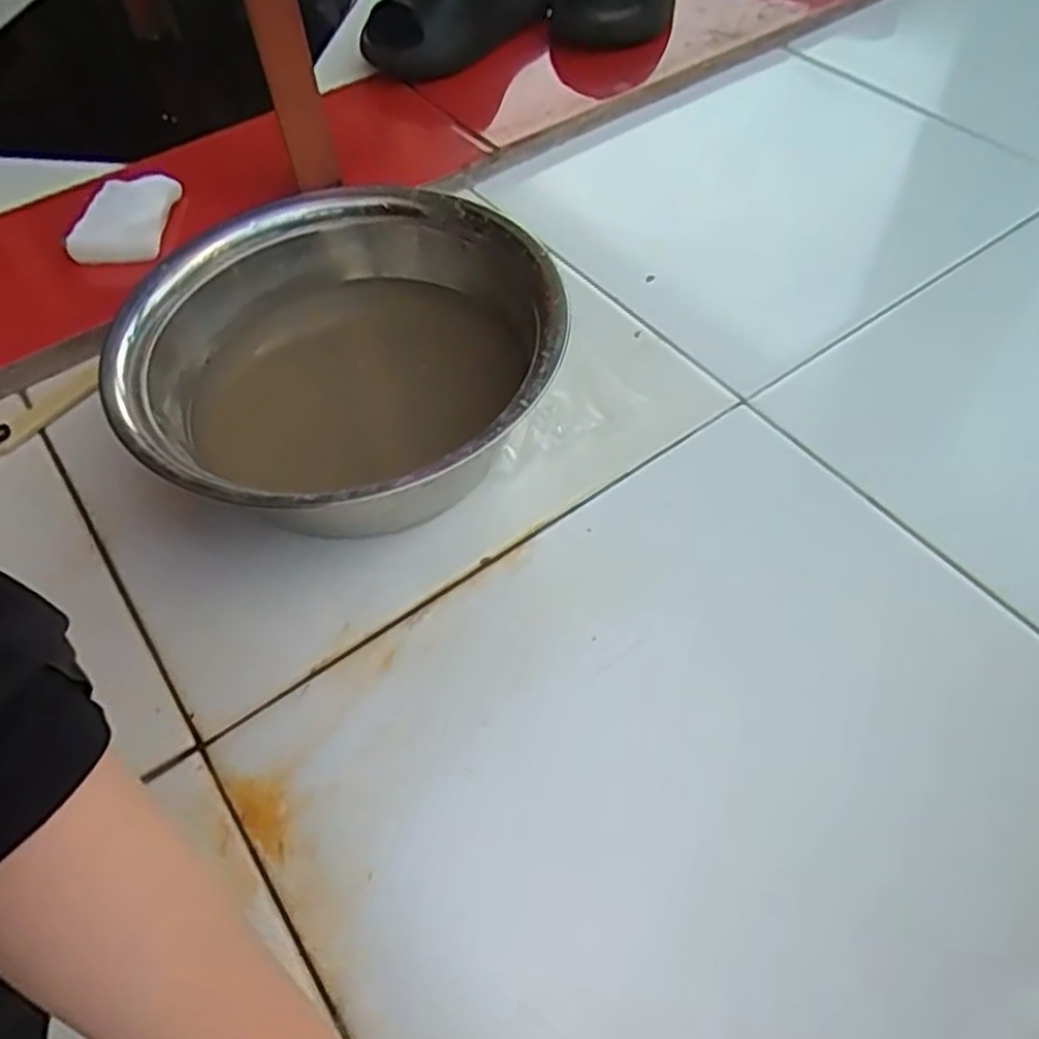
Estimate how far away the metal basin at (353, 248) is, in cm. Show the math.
Endpoints: (99, 360), (561, 360)
Real size ≈ 29.1 cm
Size in pixels = 561 − 99 = 462 px
Focal length ≈ 800 px
Distance from the camera = focal length × real size ÷ size in pixels = 800 × 29.1 ÷ 462 = 50.4 cm
